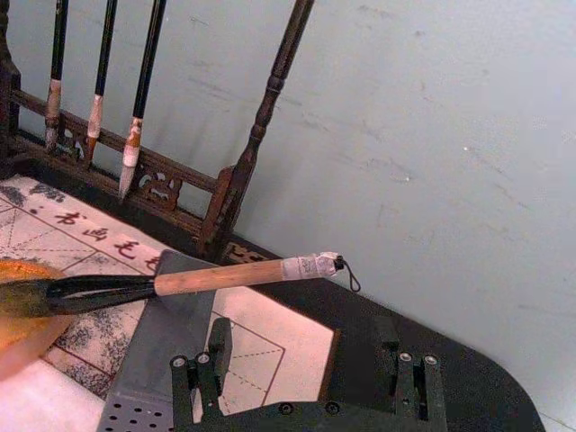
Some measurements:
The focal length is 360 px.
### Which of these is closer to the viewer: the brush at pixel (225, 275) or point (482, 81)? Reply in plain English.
The brush at pixel (225, 275) is nearer.

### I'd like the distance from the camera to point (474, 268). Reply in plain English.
It's about 16 inches away.

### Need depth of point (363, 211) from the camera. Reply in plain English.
Somewhere near 16 inches.

